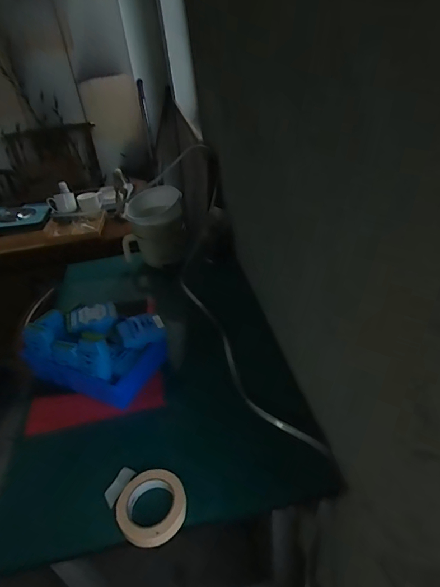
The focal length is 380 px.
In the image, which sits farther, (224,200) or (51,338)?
(224,200)

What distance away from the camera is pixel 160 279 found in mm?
1321

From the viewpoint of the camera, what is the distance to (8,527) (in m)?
0.608

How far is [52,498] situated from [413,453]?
1.871ft

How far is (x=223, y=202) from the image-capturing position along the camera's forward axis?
129.6 centimetres

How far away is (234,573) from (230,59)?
1.517 m

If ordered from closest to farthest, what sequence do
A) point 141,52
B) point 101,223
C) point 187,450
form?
point 187,450
point 101,223
point 141,52

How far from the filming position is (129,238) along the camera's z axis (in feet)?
4.166

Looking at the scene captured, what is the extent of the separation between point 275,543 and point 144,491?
61.3 cm

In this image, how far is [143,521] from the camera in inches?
25.61

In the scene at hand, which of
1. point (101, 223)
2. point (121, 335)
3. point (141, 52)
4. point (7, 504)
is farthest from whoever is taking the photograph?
point (141, 52)

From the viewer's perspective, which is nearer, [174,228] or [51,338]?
[51,338]

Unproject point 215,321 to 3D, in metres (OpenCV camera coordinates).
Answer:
(-0.012, 0.070, 0.939)

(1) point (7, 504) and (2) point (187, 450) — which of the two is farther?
(2) point (187, 450)

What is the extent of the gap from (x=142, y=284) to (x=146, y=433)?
0.676 meters

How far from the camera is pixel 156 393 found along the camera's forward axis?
82.5 centimetres

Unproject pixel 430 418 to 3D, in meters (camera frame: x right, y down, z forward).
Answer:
(0.207, 0.123, 0.374)

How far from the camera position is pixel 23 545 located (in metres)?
0.596

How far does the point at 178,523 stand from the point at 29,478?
0.282 metres

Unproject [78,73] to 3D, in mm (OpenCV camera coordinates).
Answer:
(-880, -1366, 2362)

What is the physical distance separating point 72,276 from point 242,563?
106.6 cm

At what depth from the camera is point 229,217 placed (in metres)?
1.282

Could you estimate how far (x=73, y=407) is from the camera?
32.14 inches
